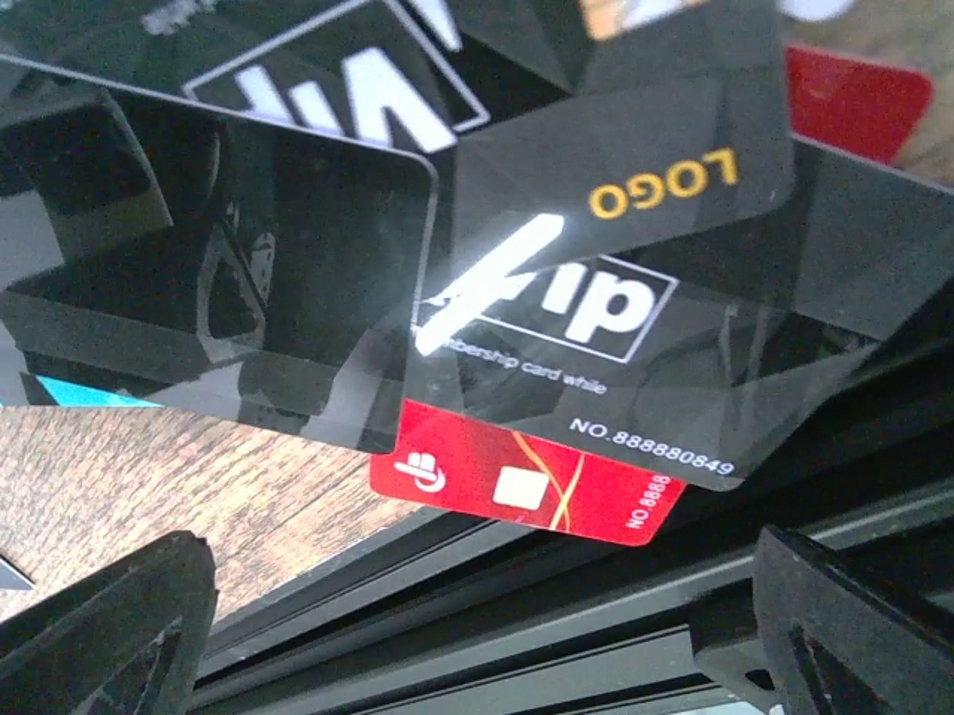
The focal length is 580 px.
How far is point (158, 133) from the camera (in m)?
0.07
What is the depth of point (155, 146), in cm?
6.8
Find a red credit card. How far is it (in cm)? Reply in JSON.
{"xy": [455, 462], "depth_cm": 10.1}
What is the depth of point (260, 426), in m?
0.10
